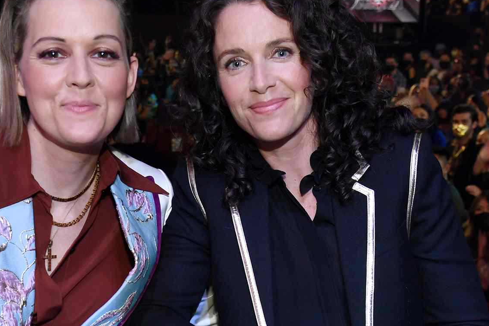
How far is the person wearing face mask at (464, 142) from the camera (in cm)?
337.9
